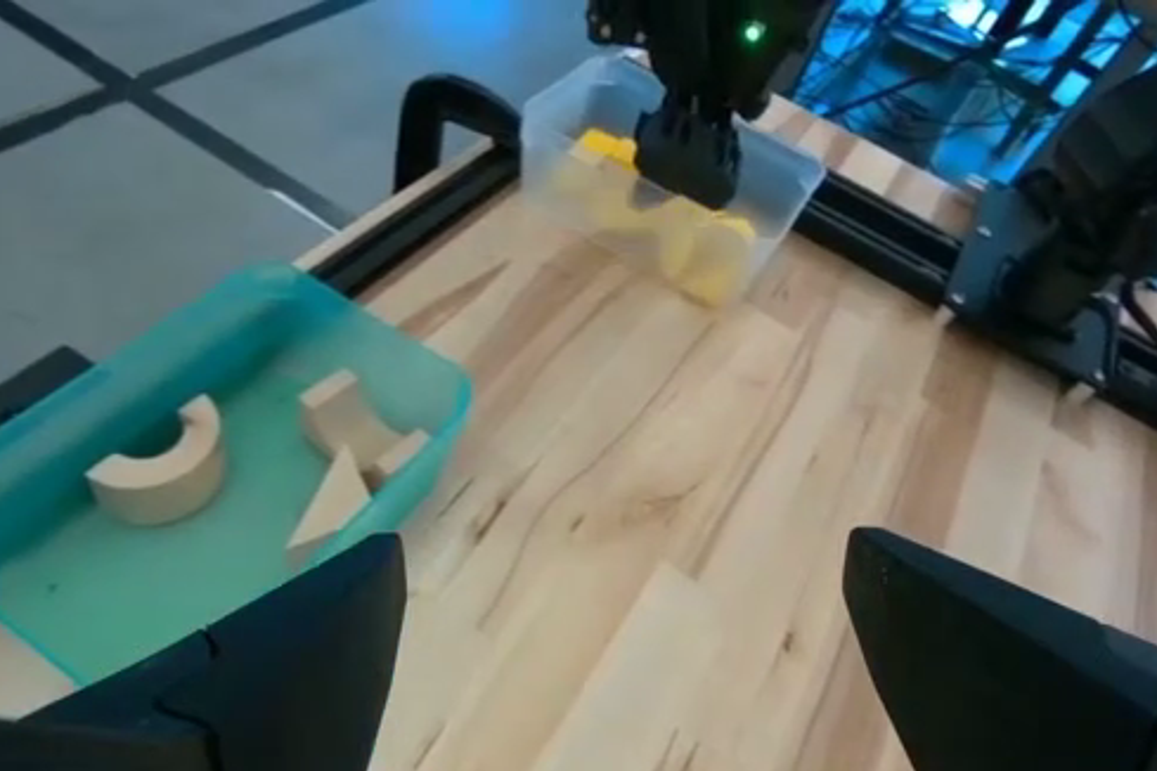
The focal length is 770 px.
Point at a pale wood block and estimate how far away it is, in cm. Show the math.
Position in the image: (339, 417)
Endpoints: (317, 444), (370, 404)
Size in the image = sqrt((370 - 317)^2 + (444 - 404)^2) = 66 px
True size ≈ 3.2 cm
Distance from the camera = focal length * true size / size in the image = 770 * 3.2 / 66 = 37.3 cm
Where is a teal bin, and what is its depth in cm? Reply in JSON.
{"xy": [102, 587], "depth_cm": 31.4}
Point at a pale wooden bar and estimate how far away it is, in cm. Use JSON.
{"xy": [637, 710], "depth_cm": 33.6}
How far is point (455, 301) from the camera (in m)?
0.46
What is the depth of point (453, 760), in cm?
30.7
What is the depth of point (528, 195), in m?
0.53
